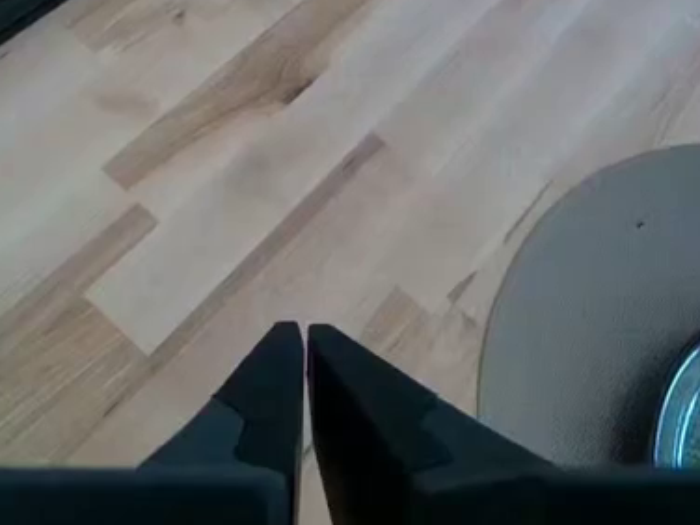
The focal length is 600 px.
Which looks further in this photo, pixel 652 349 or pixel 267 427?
pixel 652 349

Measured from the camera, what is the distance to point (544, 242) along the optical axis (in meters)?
0.35

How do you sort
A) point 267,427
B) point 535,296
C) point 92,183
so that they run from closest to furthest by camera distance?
point 267,427 < point 92,183 < point 535,296

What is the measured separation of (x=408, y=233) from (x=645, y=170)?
0.16 metres

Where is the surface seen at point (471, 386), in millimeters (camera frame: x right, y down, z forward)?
(57, 60, 304)

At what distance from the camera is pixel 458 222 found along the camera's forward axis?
1.107ft

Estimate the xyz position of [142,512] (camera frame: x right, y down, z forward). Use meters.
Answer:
(-0.012, 0.014, 0.032)

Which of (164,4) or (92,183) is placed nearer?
(92,183)

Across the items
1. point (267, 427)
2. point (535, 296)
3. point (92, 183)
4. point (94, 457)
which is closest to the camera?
point (267, 427)

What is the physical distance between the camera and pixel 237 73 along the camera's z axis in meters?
0.34

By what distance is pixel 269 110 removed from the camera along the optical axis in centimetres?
33.4

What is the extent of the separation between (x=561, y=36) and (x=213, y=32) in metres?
0.23

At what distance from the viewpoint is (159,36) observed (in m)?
0.33

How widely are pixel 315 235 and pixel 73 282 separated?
0.12 meters

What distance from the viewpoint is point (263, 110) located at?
33.3cm

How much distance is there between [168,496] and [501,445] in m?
0.04

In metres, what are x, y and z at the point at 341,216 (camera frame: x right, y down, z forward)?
(-0.005, -0.024, 0.321)

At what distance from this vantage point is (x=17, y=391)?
248mm

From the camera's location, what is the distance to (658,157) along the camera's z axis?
15.35 inches

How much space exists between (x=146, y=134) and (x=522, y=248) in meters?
0.21

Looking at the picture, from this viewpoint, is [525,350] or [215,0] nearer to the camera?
[525,350]

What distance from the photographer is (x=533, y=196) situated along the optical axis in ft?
1.17

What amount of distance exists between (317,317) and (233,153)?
3.92 inches
